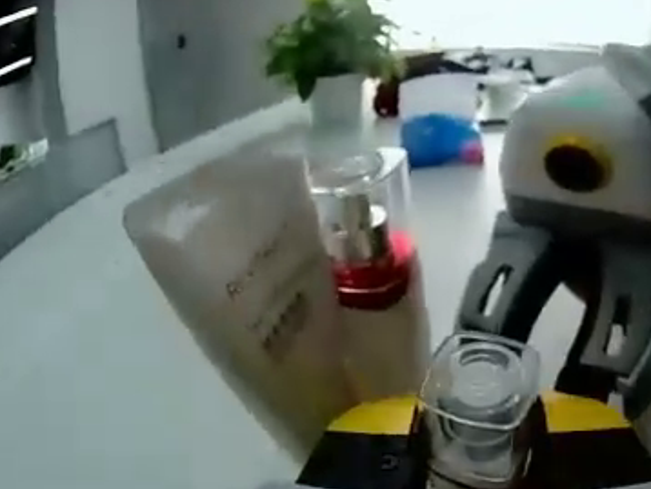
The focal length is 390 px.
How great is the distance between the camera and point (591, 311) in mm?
127

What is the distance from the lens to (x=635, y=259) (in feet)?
0.393

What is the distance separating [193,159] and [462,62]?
95.7 cm

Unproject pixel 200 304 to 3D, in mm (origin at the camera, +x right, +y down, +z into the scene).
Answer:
(-28, 13, 80)

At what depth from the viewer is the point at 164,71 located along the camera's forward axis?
271.3cm

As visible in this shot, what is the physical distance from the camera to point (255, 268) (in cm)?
9.3

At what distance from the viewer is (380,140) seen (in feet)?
2.443

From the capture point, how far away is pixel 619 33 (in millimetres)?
1427

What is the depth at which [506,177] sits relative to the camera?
148 mm

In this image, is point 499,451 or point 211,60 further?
point 211,60

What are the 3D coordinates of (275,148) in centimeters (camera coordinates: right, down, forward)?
(-1.4, -2.5, 10.0)

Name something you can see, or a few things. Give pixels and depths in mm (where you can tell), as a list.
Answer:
- potted plant [331, 48]: 792 mm
- clear cap [479, 408]
- tall beige pouch [244, 284]: 89 mm
- white table [62, 402]

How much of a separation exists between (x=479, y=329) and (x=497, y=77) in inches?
38.55

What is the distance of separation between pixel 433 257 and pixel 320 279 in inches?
10.50

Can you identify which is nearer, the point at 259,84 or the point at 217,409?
the point at 217,409

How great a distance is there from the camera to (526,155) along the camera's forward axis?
13.1 cm

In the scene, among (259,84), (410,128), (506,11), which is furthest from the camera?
(259,84)

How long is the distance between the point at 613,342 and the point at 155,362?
342 millimetres
